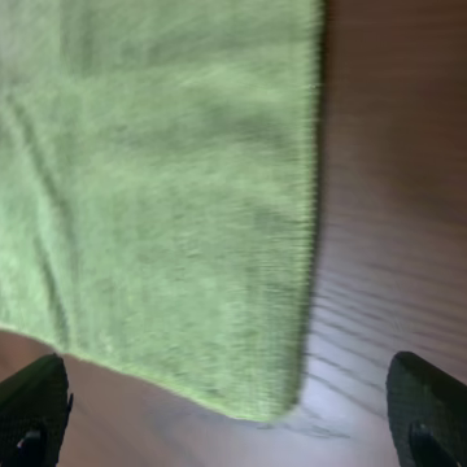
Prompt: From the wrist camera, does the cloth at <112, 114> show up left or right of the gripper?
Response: left

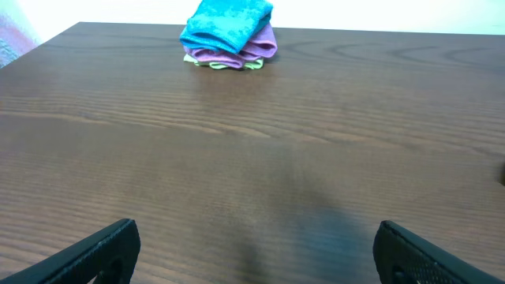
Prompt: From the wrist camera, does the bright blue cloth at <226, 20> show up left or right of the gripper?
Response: left

